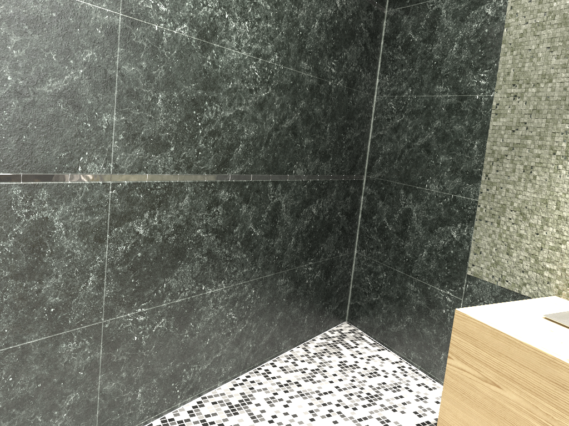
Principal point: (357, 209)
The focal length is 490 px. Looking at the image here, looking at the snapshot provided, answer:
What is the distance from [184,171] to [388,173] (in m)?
1.51

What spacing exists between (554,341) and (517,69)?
1.38 m

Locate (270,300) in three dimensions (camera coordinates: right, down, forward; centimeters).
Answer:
(-48, 50, 269)

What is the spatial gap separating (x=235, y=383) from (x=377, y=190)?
150 cm

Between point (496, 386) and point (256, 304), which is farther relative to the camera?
point (256, 304)

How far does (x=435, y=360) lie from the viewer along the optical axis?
9.18ft

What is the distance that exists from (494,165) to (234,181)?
130 cm

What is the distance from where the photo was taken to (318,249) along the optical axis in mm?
3041

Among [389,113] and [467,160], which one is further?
[389,113]

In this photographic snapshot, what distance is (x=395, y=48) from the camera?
3.17m

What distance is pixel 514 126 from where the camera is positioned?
2.39m

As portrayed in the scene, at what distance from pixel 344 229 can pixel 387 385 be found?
41.9 inches

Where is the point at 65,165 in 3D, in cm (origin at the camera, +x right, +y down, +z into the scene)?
(-95, -14, 157)

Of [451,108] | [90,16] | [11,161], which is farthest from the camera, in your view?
[451,108]

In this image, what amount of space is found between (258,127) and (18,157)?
108 centimetres

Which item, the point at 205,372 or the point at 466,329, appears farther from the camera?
the point at 205,372

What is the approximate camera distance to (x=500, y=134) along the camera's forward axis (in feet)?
8.06

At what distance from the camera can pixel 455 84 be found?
107 inches

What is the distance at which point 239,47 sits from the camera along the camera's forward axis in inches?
84.8

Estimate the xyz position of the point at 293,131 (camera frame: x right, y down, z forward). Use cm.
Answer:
(-34, -42, 260)

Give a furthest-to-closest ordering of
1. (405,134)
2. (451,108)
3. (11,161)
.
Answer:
(405,134) > (451,108) > (11,161)

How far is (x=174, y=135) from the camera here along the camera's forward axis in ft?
6.33

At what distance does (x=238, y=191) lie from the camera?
7.58 ft
